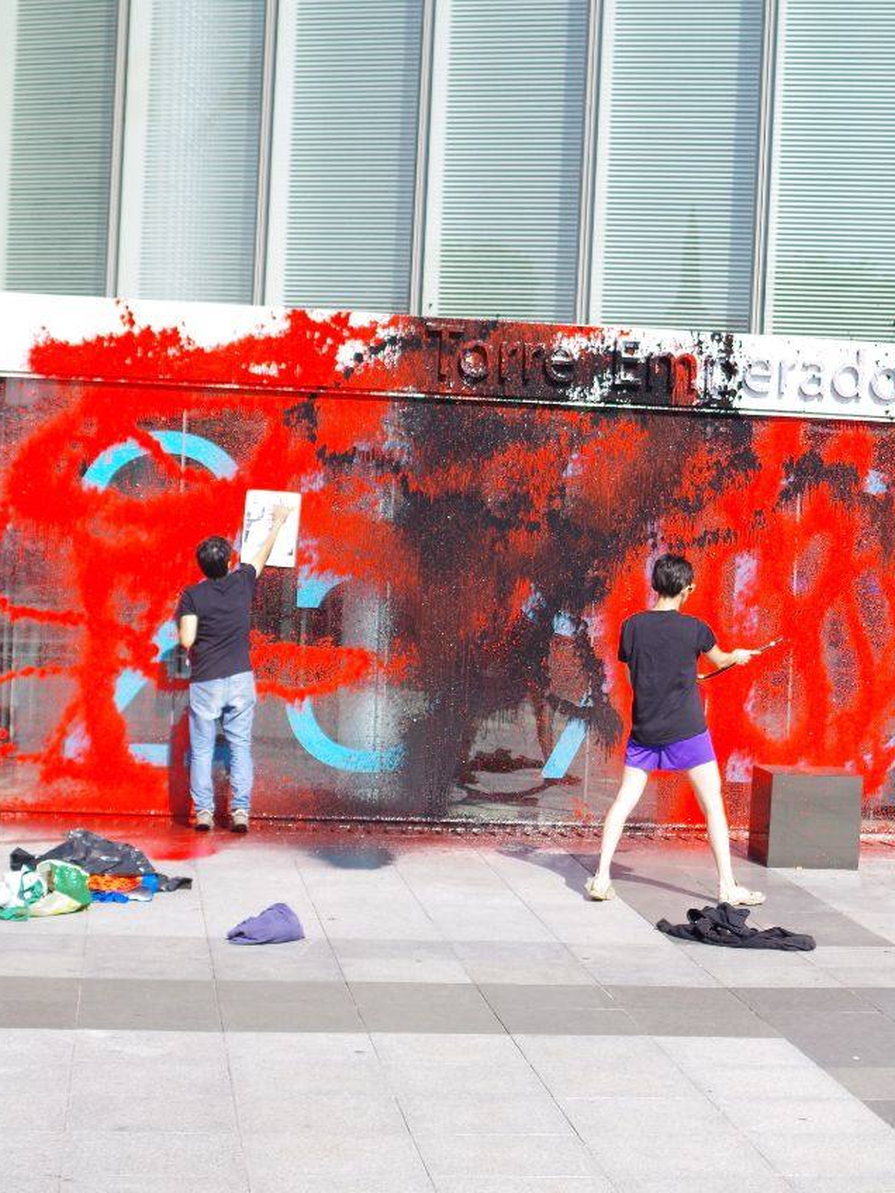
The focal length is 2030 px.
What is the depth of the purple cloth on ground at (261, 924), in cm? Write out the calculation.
Opposite edges: (227, 935), (303, 927)
Physical size ≈ 35.5 cm
Size in pixels = sqrt((303 - 227)^2 + (935 - 927)^2) = 76 px
Depth = focal length * physical size / size in pixels = 2030 * 35.5 / 76 = 948.2 cm
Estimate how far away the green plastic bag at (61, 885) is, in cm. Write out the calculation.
Opposite edges: (34, 904), (89, 904)
Physical size ≈ 27.1 cm
Size in pixels = 89 - 34 = 55 px
Depth = focal length * physical size / size in pixels = 2030 * 27.1 / 55 = 1000.2 cm
